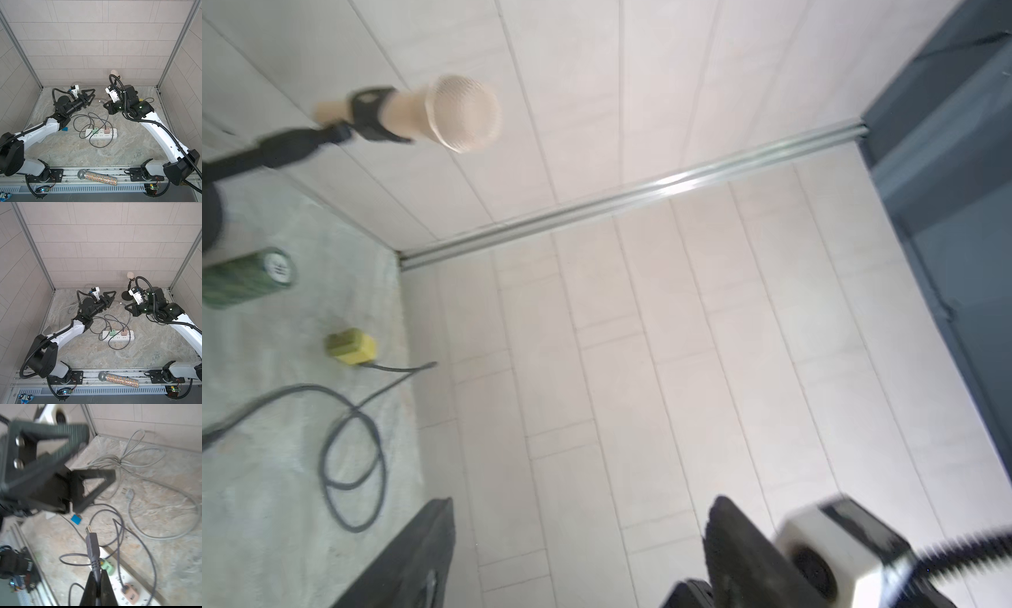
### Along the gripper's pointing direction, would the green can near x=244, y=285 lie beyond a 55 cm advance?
No.

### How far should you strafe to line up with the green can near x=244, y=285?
Roughly 29.7 cm left.

